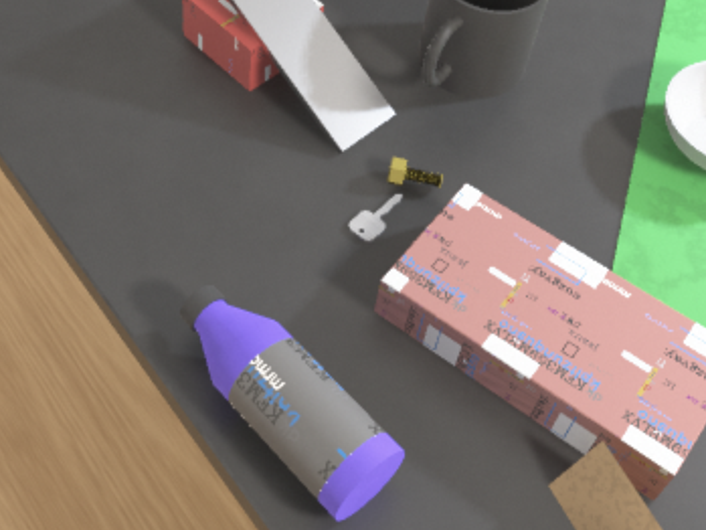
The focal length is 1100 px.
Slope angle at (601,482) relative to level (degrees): 59
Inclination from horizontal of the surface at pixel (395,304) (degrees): 89
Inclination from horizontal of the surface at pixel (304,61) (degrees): 27
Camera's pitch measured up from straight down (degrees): 33
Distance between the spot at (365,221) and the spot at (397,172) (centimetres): 5
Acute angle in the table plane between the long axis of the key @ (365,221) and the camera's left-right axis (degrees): 50
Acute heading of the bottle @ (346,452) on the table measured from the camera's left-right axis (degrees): 47
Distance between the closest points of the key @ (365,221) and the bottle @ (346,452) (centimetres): 11
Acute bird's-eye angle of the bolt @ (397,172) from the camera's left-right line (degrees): 11
